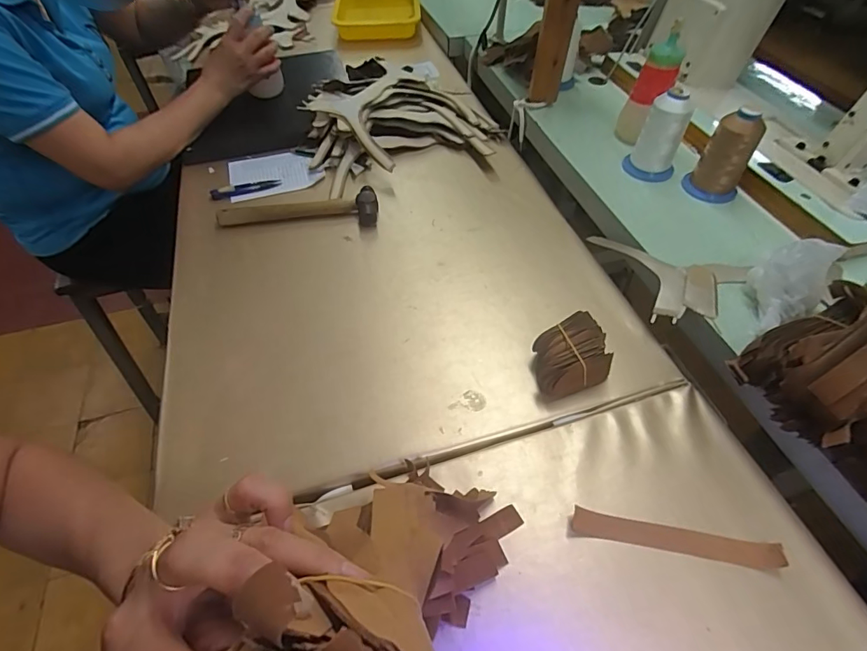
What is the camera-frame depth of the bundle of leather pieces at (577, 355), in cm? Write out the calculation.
Edges: (531, 368), (605, 340)
Physical size across the view ~ 8.0 cm
Size in pixels = sqrt((605 - 531)**2 + (368 - 340)**2) = 79 px
Focal length ~ 450 px
Depth = focal length * physical size / size in pixels = 450 * 8.0 / 79 = 45.6 cm
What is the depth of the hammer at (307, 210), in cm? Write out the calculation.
Edges: (218, 211), (378, 210)
Physical size across the view ~ 22.0 cm
Size in pixels = sqrt((378 - 218)**2 + (211 - 210)**2) = 160 px
Depth = focal length * physical size / size in pixels = 450 * 22.0 / 160 = 61.9 cm
